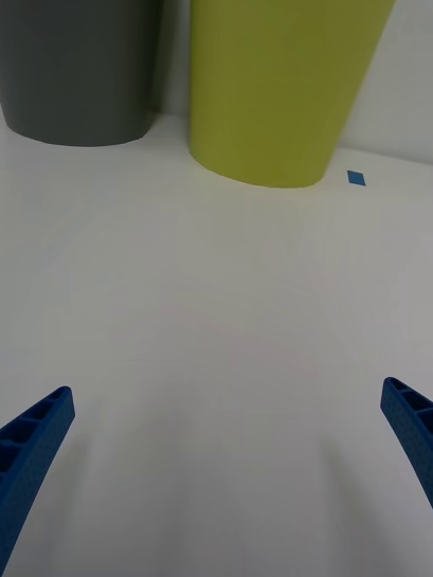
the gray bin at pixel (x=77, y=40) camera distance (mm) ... 353
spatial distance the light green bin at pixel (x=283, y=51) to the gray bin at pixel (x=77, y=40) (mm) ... 178
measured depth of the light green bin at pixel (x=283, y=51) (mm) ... 325
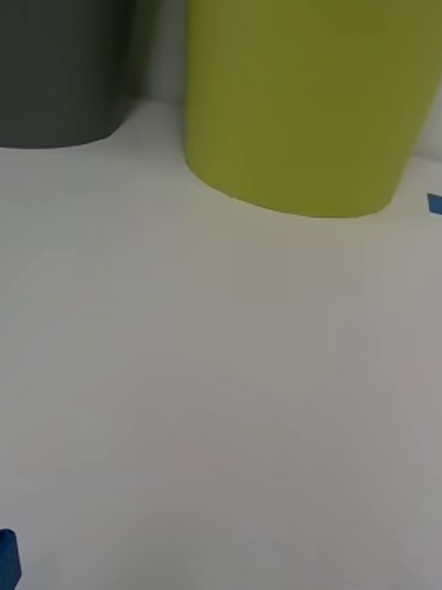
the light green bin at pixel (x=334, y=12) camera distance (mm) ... 348
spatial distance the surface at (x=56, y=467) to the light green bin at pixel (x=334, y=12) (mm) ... 271
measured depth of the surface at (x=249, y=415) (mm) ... 252
